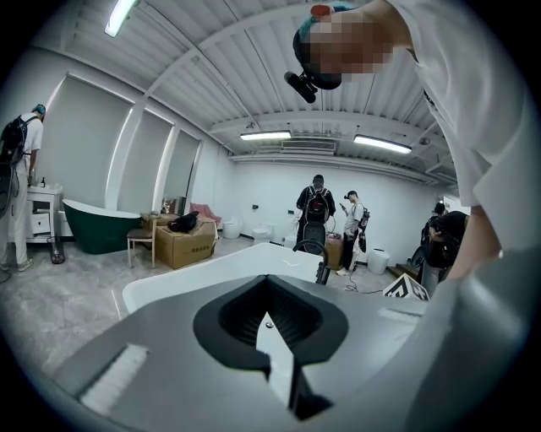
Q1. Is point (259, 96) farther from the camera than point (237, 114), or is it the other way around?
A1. point (237, 114)

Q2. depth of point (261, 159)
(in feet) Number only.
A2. 12.9

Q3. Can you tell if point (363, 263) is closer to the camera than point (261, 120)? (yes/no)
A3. No

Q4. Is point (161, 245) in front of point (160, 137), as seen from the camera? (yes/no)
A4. Yes

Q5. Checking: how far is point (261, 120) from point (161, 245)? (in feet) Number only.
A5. 9.7

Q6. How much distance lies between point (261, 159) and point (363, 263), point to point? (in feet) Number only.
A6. 14.7

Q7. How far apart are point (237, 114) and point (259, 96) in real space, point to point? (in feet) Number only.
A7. 2.5

